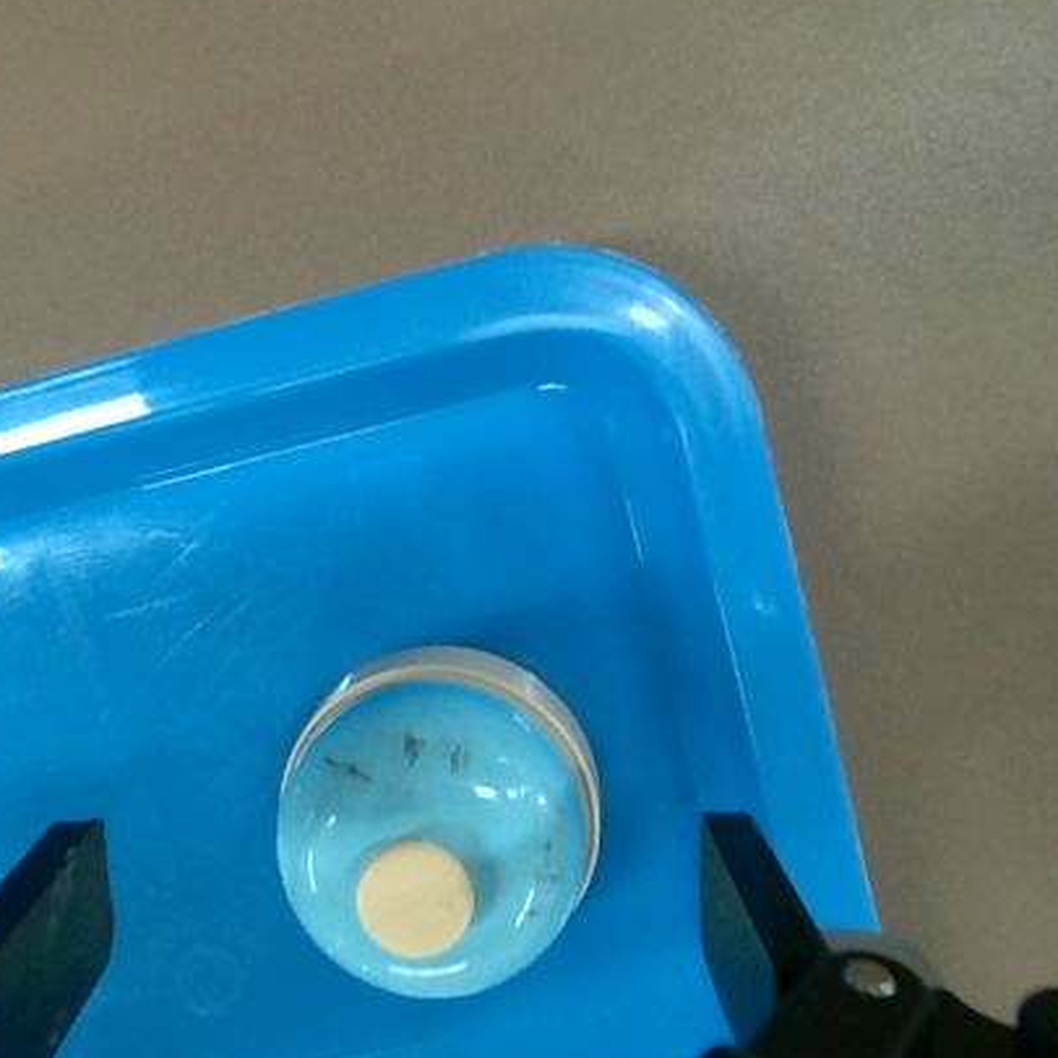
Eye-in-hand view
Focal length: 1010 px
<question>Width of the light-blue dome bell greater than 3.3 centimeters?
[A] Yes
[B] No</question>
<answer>[A]</answer>
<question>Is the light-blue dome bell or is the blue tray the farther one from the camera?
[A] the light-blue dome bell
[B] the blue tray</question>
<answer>[B]</answer>
